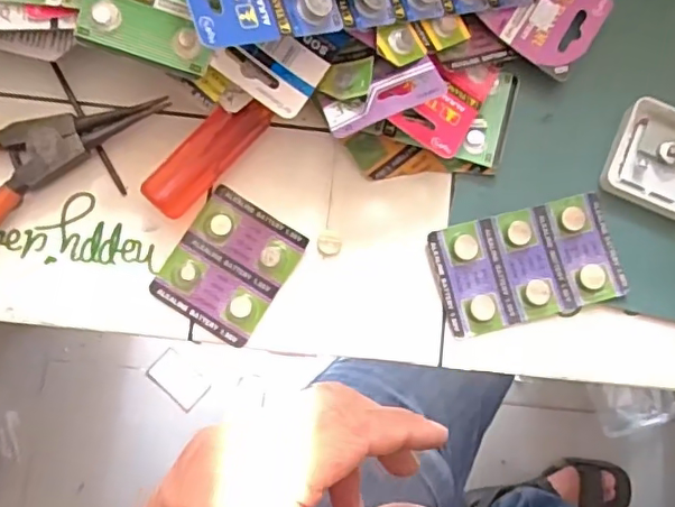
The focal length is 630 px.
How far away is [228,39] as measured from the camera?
0.769 ft

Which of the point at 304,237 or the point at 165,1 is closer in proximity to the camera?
the point at 165,1

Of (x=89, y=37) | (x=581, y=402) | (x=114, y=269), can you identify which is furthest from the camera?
(x=581, y=402)

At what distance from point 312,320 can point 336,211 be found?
5.1 centimetres

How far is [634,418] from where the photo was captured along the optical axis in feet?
3.24

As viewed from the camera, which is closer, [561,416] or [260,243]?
[260,243]

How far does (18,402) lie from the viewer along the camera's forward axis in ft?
3.18

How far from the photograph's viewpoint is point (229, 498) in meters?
0.20

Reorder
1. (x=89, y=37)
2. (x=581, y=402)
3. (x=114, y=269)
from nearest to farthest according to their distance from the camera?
(x=89, y=37), (x=114, y=269), (x=581, y=402)

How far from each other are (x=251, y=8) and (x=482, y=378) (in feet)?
1.18

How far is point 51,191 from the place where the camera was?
286 mm

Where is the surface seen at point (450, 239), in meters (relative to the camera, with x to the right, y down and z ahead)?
(0.051, -0.006, 0.289)

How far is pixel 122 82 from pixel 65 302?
0.349 ft

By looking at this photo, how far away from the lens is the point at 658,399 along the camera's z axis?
3.257ft

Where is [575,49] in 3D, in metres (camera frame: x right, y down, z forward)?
(0.113, -0.096, 0.300)

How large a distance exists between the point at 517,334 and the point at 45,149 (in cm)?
22.5

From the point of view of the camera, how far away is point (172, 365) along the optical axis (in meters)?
0.98

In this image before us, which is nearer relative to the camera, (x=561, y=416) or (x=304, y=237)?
(x=304, y=237)

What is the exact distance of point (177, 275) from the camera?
283mm

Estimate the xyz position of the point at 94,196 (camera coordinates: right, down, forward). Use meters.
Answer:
(-0.111, -0.026, 0.289)

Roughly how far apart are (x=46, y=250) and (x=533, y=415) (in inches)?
33.69

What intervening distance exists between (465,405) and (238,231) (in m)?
0.28

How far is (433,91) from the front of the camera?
0.848ft
